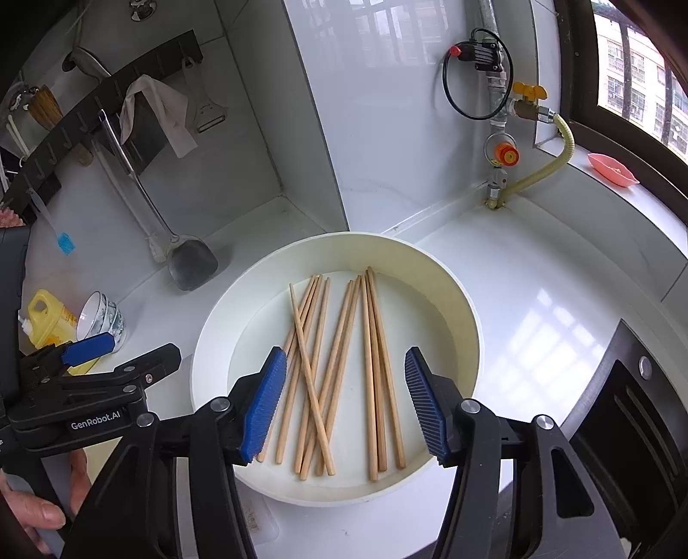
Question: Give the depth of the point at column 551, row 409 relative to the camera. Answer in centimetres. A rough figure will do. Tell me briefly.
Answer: Around 20 centimeters.

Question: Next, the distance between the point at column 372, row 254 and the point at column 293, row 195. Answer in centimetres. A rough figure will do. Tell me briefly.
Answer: Approximately 25 centimeters.

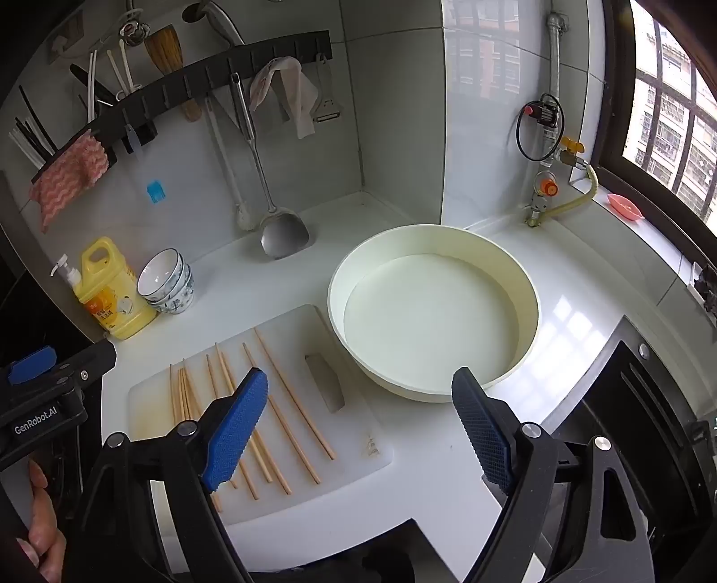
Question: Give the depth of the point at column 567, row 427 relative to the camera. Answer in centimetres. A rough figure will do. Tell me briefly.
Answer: Around 27 centimeters.

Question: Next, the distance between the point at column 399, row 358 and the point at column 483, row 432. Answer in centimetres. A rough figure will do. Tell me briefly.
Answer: Approximately 27 centimeters.

